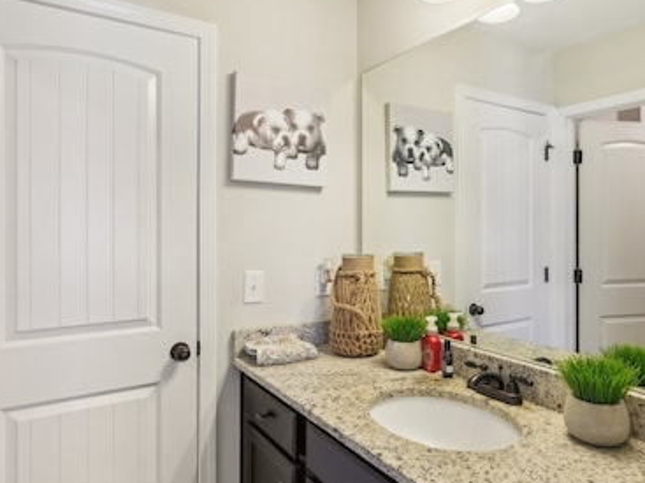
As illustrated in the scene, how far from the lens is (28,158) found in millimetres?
1442

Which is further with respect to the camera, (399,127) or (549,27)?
(399,127)

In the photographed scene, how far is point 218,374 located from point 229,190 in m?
0.67

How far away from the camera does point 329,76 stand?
1.99 m

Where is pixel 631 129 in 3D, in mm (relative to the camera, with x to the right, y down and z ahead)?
(778, -283, 1160)

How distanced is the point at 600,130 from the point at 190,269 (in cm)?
134

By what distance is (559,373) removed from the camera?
1.16 m

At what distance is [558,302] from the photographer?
1.34 meters

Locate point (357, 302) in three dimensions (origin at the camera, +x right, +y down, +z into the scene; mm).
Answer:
(135, 229, 1777)

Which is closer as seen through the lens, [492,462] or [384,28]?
[492,462]

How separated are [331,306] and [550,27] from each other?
1231 mm

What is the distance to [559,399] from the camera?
122 cm

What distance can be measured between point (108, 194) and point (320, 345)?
0.97 meters

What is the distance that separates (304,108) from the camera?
1908 millimetres

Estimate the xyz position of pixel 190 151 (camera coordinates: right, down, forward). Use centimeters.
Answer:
(-46, -31, 168)

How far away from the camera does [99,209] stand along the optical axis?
1.54 metres

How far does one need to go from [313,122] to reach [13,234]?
3.60 ft

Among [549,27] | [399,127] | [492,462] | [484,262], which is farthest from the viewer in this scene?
[399,127]

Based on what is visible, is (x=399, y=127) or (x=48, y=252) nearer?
(x=48, y=252)

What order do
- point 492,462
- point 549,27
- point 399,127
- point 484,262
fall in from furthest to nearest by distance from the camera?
1. point 399,127
2. point 484,262
3. point 549,27
4. point 492,462

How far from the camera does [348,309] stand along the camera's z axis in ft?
5.78

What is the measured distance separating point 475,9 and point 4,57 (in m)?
1.43

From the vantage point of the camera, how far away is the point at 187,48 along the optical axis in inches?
66.2
